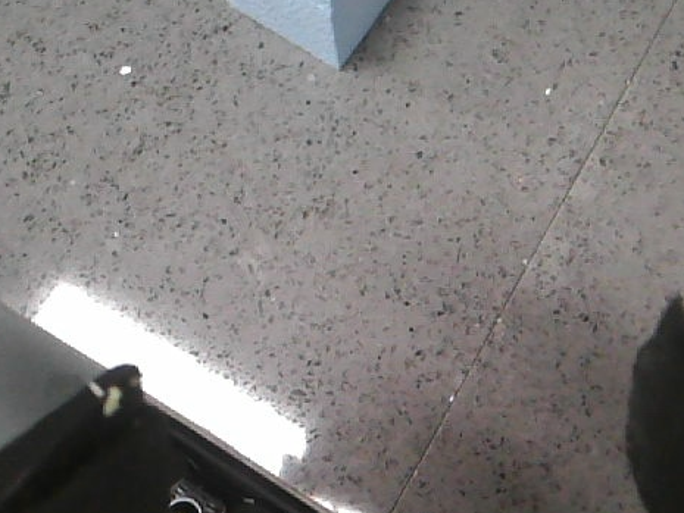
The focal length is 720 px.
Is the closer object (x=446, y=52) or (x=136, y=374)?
(x=136, y=374)

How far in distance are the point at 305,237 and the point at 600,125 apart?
134 mm

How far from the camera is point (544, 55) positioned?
30.9cm

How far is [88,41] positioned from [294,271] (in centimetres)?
13.9

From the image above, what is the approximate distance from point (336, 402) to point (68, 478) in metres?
0.203

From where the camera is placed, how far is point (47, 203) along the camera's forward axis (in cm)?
31.1

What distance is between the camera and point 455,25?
0.313 metres

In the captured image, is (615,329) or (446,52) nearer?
(615,329)

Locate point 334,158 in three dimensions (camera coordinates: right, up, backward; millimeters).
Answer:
(-3, 42, -306)

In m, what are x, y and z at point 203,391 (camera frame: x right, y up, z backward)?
(-0.054, -0.053, -0.293)

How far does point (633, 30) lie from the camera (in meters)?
0.308

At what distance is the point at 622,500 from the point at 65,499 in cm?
23.9

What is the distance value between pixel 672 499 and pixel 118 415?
3.04 inches

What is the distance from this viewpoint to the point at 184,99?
0.315m

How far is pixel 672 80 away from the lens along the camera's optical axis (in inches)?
11.93

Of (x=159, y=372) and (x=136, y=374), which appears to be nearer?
(x=136, y=374)

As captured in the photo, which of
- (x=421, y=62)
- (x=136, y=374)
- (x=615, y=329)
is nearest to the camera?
(x=136, y=374)

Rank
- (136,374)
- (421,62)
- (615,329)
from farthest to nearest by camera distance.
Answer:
1. (421,62)
2. (615,329)
3. (136,374)

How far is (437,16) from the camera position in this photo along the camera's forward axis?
0.315 m

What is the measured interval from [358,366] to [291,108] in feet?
0.372

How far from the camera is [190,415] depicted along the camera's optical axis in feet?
0.957

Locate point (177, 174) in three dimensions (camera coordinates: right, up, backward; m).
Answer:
(-0.070, 0.035, -0.309)

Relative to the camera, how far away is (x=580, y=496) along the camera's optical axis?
0.276 meters
